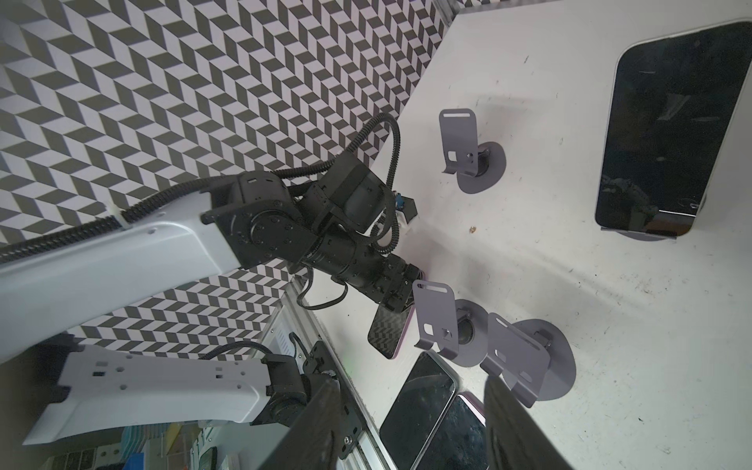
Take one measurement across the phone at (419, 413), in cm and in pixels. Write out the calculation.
True size ~ 6.6 cm
Edges: (395, 400), (438, 423)
Apparent size = sqrt((438 - 395)**2 + (423 - 400)**2) = 49 px
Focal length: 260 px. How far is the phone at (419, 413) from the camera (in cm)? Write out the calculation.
Distance = focal length * true size / apparent size = 260 * 6.6 / 49 = 35.0 cm
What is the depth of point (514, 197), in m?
0.374
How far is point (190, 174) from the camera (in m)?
0.464
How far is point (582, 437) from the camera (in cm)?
25.7
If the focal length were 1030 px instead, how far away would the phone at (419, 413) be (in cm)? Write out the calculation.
Distance = focal length * true size / apparent size = 1030 * 6.6 / 49 = 138.7 cm
